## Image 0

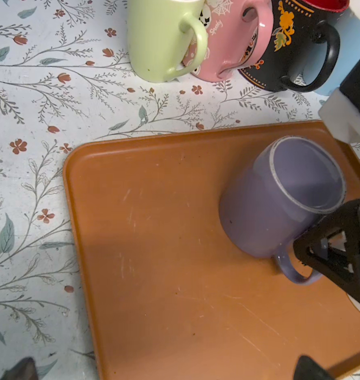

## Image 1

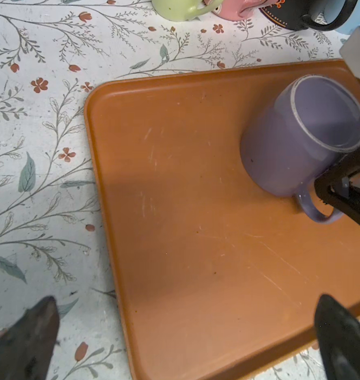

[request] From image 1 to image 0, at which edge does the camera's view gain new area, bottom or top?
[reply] top
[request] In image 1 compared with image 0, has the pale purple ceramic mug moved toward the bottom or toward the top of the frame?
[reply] toward the top
